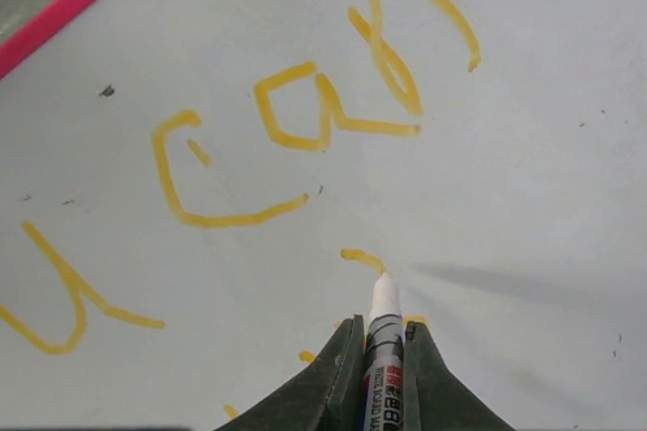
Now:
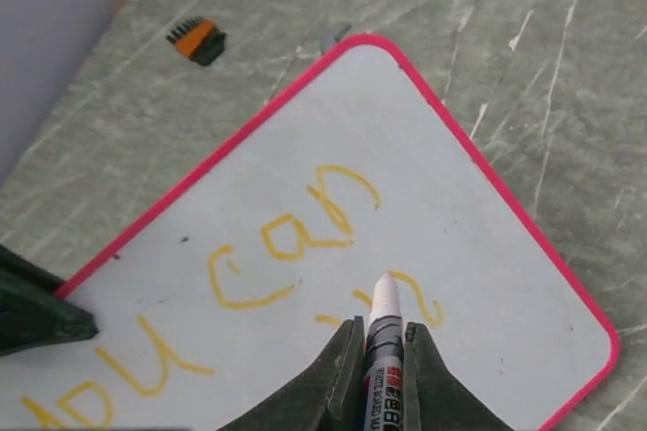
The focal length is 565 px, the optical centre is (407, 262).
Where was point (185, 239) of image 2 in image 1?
[107, 91]
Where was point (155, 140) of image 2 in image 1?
out of view
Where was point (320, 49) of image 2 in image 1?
out of view
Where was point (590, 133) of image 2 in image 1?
out of view
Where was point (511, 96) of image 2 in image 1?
out of view
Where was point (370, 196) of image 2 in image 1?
[464, 42]
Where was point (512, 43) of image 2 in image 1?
out of view
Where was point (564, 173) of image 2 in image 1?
out of view
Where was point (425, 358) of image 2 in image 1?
on the gripper
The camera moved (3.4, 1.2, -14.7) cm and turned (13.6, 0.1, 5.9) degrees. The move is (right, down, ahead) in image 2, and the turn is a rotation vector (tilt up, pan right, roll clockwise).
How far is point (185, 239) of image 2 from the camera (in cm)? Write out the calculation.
In image 1: (107, 91)
Lens distortion: small
With the camera's turn undone = (107, 91) rotated by (-13.6, -0.1, -5.9) degrees = (108, 260)
Shift in x = 108 − 185 = -77 px
Pixels from centre = 108 − 407 = -299 px
Depth = (focal length × move right − pixels from centre × move ahead) ÷ shift = (565 × 3.4 − (-299) × (-14.7)) ÷ (-77) = (1921 − 4395.3) ÷ (-77) = -2474.3 ÷ (-77) = 32.1 cm
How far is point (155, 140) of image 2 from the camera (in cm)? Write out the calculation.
In image 1: out of view, so can't triangulate
Estimated depth ≈ 60.8 cm
